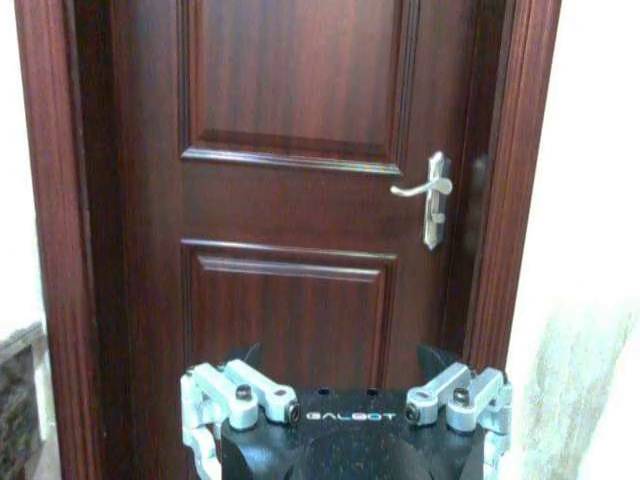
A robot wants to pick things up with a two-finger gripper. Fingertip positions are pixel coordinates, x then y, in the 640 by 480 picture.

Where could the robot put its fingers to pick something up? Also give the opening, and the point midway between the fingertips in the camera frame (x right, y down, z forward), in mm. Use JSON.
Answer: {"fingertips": [[417, 176], [417, 197]], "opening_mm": 32, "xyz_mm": [189, -87, 666]}

